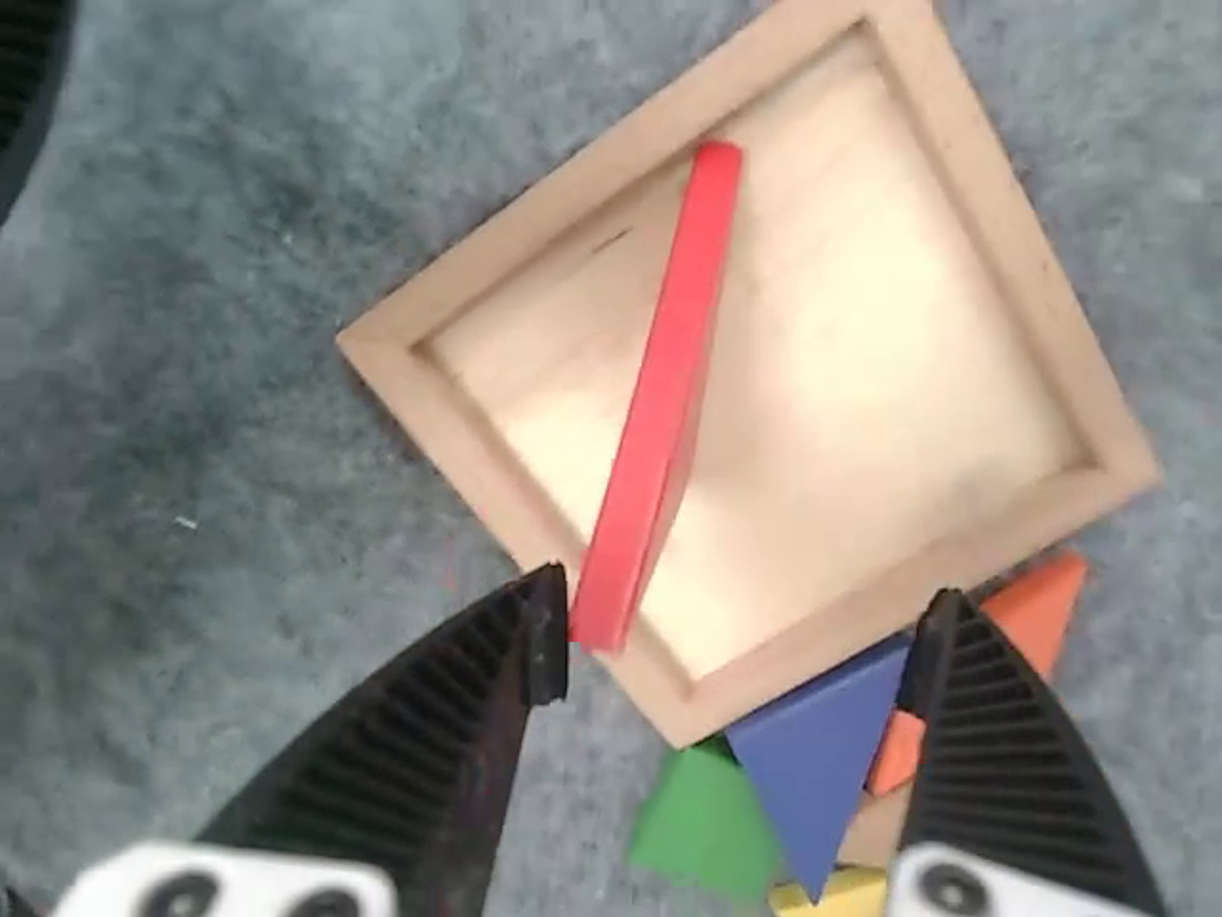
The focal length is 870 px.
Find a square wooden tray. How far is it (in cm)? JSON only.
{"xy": [1014, 237], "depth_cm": 16.8}
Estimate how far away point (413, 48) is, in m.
0.161
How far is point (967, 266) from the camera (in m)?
0.174
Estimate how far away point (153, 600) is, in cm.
19.7
